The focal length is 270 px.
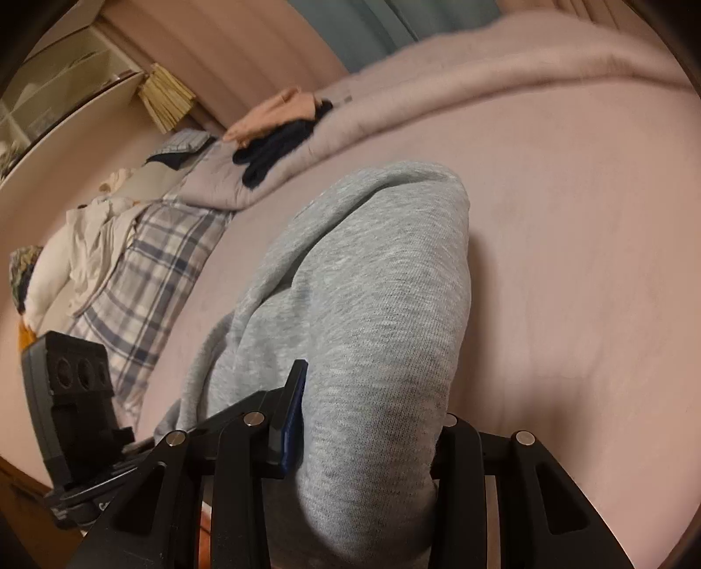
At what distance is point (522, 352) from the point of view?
0.509 feet

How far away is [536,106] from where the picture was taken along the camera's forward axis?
280mm

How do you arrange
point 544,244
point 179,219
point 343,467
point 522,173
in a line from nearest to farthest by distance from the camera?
point 343,467
point 544,244
point 522,173
point 179,219

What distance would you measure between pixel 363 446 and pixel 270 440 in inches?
1.12

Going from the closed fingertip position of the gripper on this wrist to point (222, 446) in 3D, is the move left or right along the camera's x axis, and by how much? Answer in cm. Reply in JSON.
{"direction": "left", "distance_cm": 3.6}

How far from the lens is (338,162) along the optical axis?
554 mm

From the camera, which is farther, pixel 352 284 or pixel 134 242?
pixel 134 242

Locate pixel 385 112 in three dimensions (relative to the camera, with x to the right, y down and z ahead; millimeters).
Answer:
(74, -402, 469)

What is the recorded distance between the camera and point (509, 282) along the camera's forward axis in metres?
0.19

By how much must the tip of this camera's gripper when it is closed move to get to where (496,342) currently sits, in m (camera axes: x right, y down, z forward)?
(0.102, -0.008, 0.043)

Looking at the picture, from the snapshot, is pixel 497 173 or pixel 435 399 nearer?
pixel 435 399

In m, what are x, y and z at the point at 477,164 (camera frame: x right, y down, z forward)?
(0.166, -0.180, 0.293)

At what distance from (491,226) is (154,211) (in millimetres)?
957

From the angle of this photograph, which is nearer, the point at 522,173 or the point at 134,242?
the point at 522,173

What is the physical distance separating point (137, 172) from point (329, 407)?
4.685 ft

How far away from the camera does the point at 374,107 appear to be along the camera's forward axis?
47.9 centimetres

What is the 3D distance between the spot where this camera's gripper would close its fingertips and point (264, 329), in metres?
0.05

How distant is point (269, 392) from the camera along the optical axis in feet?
0.31

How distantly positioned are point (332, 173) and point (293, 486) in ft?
1.88

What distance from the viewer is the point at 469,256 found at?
22.7cm

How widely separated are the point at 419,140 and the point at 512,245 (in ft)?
1.03

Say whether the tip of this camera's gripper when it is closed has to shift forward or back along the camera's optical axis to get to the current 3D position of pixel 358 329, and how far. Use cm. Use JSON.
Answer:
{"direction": "back", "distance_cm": 4.3}

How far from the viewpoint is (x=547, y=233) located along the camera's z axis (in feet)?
0.62

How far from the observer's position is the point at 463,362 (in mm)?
179

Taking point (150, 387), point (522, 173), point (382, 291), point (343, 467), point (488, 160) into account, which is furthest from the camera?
point (150, 387)

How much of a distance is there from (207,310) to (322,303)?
516 millimetres

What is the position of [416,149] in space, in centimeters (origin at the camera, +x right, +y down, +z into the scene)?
(11.2, -25.7, 39.7)
